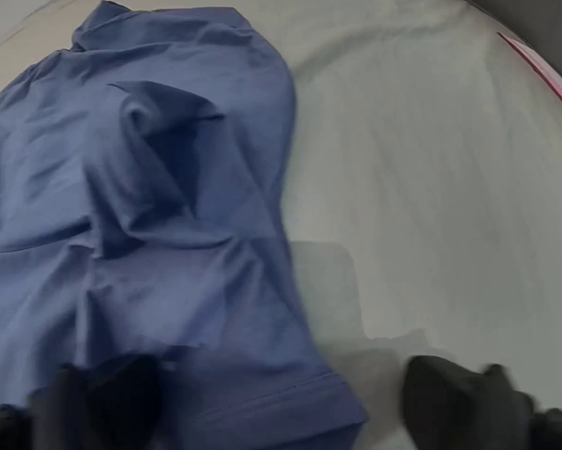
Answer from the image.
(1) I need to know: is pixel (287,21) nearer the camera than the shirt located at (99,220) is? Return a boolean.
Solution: false
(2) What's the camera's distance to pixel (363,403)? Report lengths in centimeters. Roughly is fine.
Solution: ~9 cm
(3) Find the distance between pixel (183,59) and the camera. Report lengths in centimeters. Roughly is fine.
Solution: ~16 cm
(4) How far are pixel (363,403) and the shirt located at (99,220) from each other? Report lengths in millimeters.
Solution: ~127 mm
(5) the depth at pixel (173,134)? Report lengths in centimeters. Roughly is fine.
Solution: ~11 cm
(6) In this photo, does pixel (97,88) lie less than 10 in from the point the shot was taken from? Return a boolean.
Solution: true
